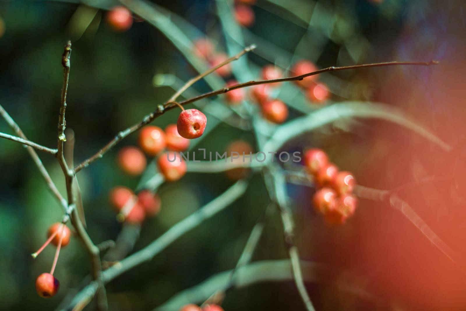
(1) Roughly how far is the twig at (302,77) from the thin bare branch at (209,72) in the actual scene (m)?
Solution: Roughly 0.032m.
(2) The red crabapple at (191,123) is how far from the camera (m)?
Solution: Approximately 0.152m.
(3) Compute the depth of the twig at (302,77) in camera coordinates. (in m)
Solution: It's roughly 0.135m from the lens.
(4) Determine whether the spot at (338,190) is located at a distance greater than 0.4m from the camera. (Y/N)
Solution: N
(5) Camera distance of the thin bare branch at (209,72) (m)?
Solution: 0.151m from the camera.
(6) What's the depth of the spot at (461,223) in this frame (m)?
Solution: Looks like 0.226m.
(7) Report the depth value at the spot at (330,206). (in m)
Solution: That's 0.218m.
